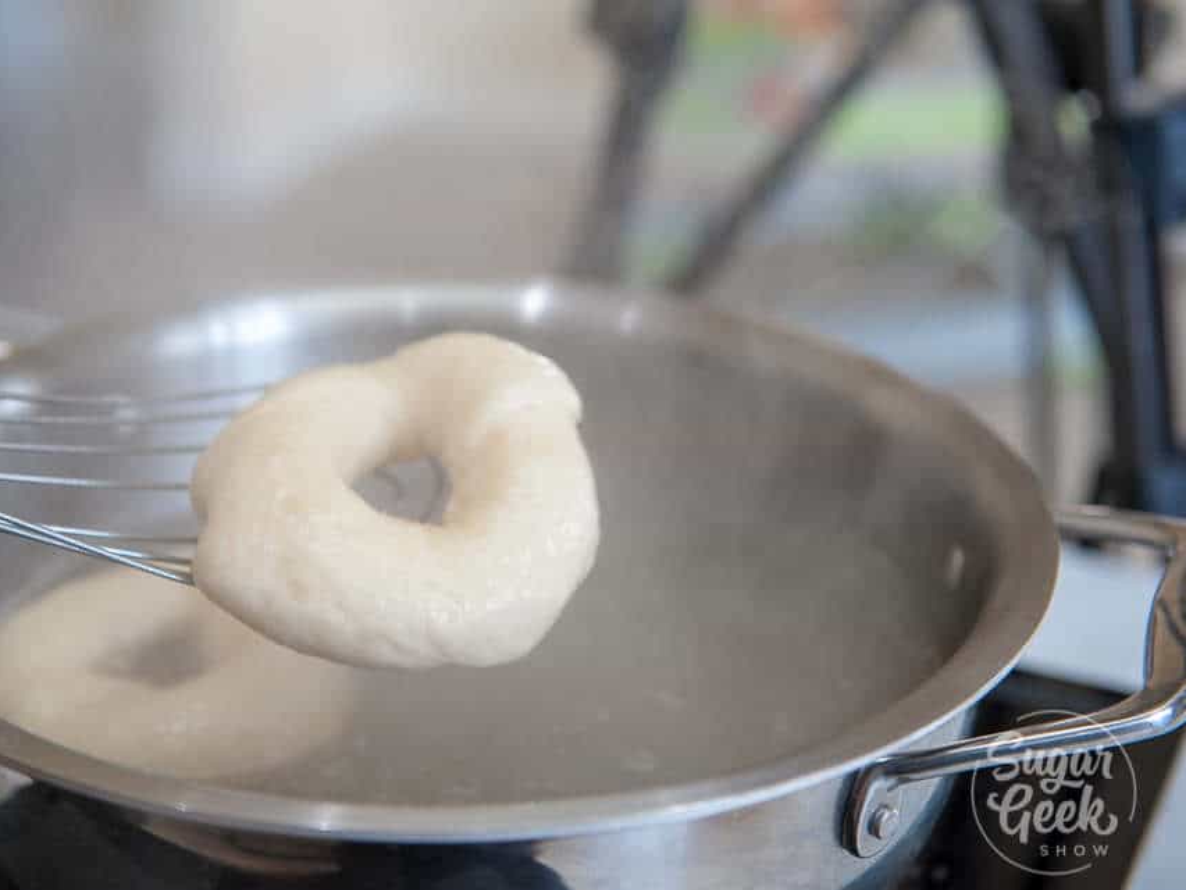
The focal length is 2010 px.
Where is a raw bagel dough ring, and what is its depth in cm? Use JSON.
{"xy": [387, 559], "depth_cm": 51.9}
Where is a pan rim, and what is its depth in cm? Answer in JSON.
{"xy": [487, 823], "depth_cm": 45.2}
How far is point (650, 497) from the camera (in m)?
0.705
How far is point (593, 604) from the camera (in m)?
0.647
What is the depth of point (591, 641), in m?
0.635
